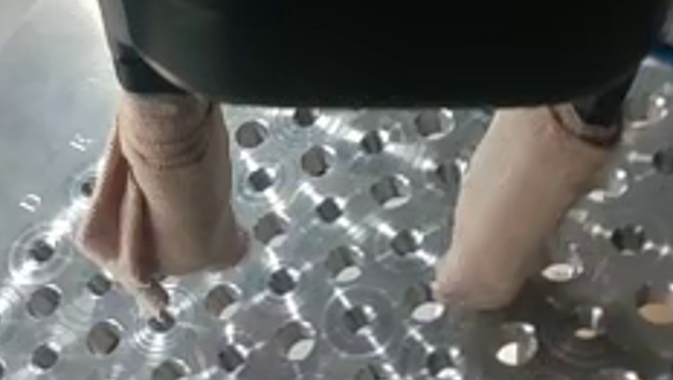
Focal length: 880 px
what's the real distance point (x=651, y=97) to point (x=44, y=62) Roughly 0.160m.
what's the real distance point (x=636, y=117) to point (x=337, y=337) Roughly 0.080m.
what's the real distance point (x=352, y=352) to point (x=50, y=71) Roughly 0.125m.
is point (x=651, y=97) closer than 0.36m to the camera Yes.
Check whether the distance from the camera to point (x=337, y=337) exceeds 0.24m. No.
How far into the scene is point (x=352, y=352), counting from the camera? Roughly 0.181m.
